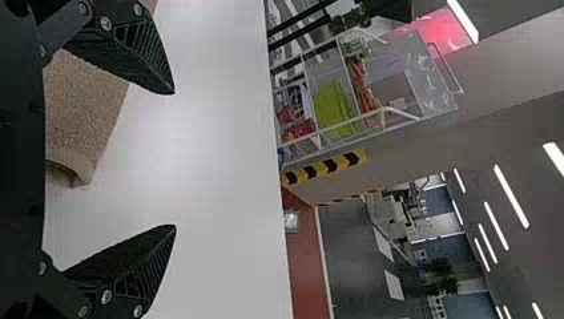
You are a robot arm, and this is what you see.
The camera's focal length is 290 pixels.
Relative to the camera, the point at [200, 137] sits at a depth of 17.7 inches.
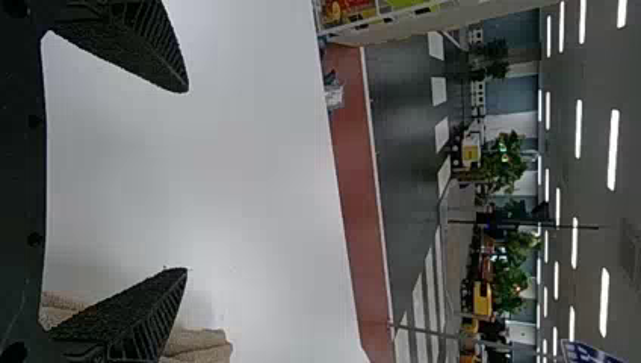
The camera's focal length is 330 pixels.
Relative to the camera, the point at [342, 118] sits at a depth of 115.7 inches.
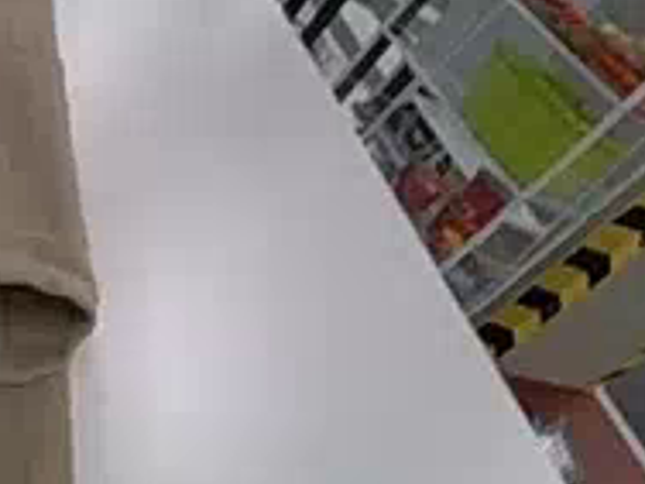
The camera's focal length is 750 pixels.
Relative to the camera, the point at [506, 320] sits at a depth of 97.8 inches.
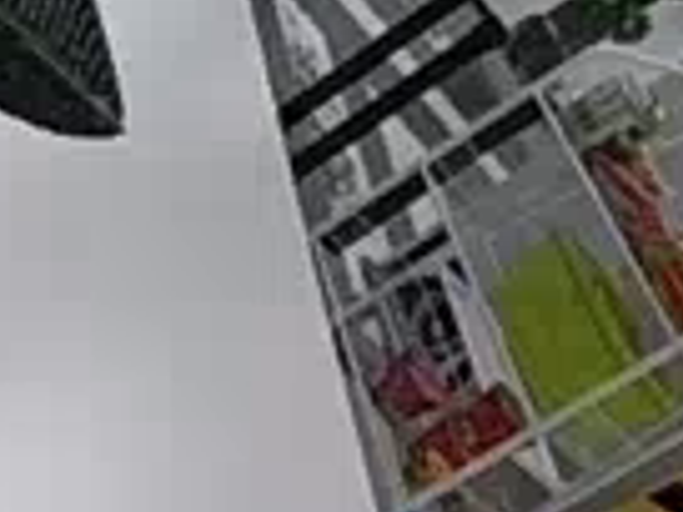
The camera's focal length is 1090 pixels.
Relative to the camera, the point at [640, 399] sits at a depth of 71.7 inches.
